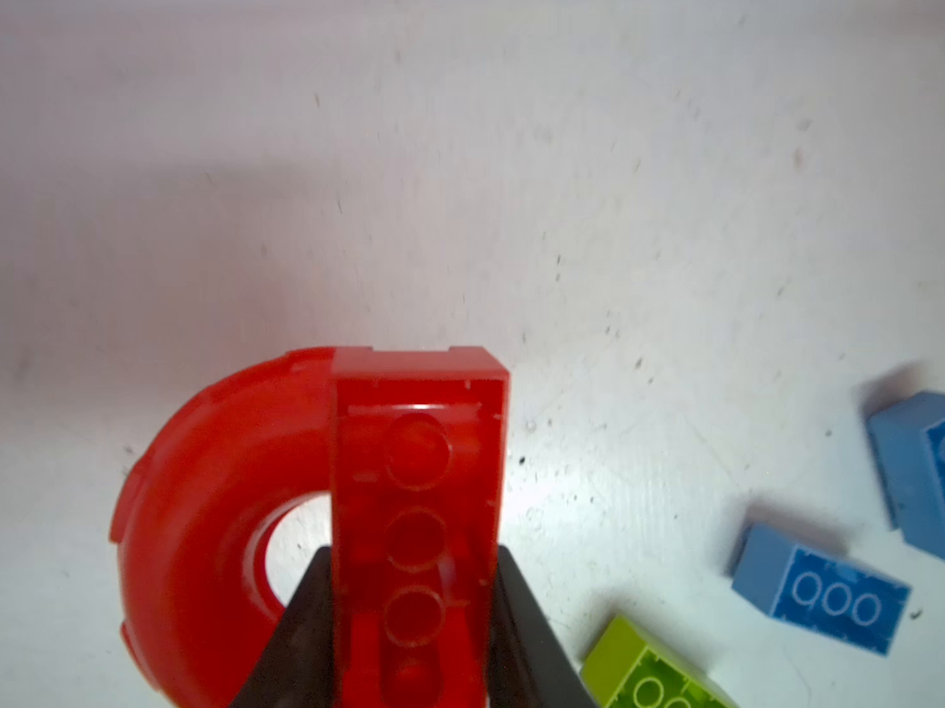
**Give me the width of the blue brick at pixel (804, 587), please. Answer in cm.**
3 cm

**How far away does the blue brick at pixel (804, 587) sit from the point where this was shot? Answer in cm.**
18 cm

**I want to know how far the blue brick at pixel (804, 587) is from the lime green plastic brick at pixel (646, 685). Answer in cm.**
8 cm

